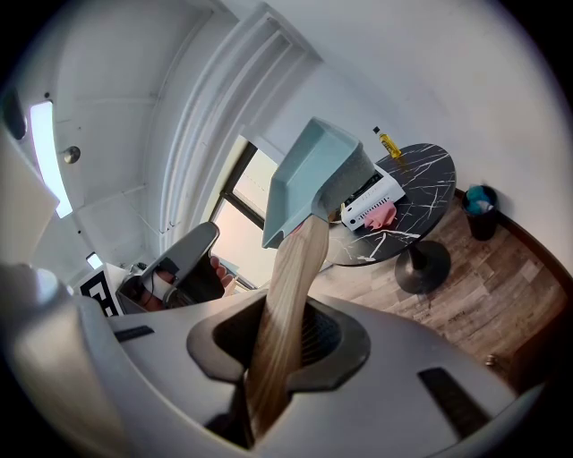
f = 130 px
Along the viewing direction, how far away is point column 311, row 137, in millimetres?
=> 208 millimetres
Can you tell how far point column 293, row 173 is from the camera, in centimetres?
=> 25.3 centimetres
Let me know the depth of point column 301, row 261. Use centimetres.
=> 8.9 centimetres
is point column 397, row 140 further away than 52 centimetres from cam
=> yes
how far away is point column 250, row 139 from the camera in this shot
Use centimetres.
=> 120.7 centimetres
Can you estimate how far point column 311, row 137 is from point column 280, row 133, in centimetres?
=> 118.3 centimetres
